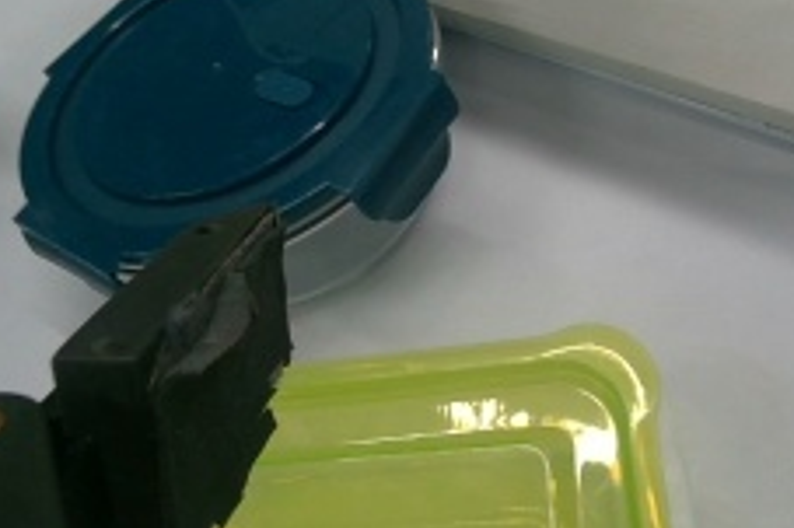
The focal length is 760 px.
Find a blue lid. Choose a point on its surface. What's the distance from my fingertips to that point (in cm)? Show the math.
Where the fingertips would meet: pixel (555, 249), depth ~ 11.2 cm
Blue lid: pixel (253, 92), depth ~ 24.4 cm
Ahead = object depth - fingertip depth = 24.4 - 11.2 = 13.2 cm
Right of the fingertips ~ -8.6 cm
Down from the fingertips ~ -4.3 cm
Distance = sqrt(ahead**2 + right**2 + down**2) = sqrt(13.2**2 + (-8.6)**2 + (-4.3)**2) = 16.3 cm
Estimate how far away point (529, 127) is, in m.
0.307
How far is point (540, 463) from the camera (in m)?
0.179
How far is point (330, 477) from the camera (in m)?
0.188
